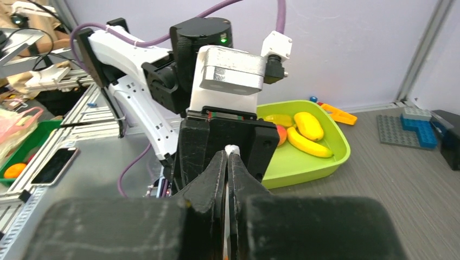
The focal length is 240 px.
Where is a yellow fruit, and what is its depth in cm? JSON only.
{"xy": [310, 129], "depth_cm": 68.8}
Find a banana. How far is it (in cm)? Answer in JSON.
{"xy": [302, 143], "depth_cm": 67.2}
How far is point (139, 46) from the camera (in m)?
0.370
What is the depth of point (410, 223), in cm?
50.5
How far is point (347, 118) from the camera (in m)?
0.744
